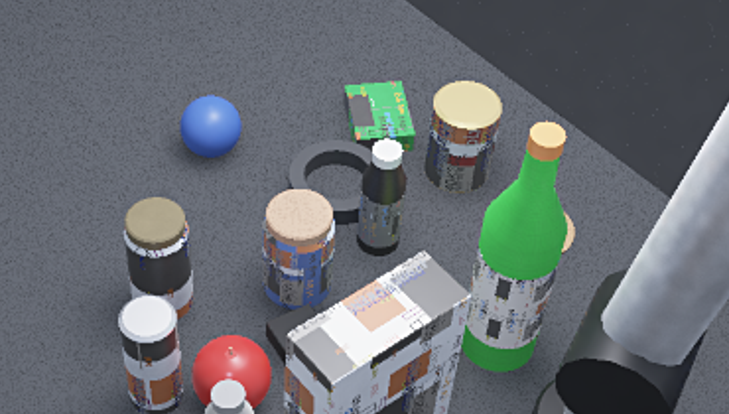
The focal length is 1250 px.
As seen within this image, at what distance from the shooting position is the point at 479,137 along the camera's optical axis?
53.54 inches

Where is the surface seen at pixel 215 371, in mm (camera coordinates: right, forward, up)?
(-141, 1169, -156)

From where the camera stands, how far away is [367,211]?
1.31 meters

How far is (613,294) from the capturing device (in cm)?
110.1

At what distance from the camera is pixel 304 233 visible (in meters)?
1.22

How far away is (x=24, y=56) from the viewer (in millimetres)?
1539

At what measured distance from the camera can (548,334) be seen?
1305 mm

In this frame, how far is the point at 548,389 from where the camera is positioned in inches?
47.95

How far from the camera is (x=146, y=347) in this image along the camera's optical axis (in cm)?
111.5

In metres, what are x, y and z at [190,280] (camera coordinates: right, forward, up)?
(-0.178, 1.262, -0.075)

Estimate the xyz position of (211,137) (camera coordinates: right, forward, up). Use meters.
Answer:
(-0.171, 1.395, 0.078)

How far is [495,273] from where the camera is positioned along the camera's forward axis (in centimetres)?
116.4
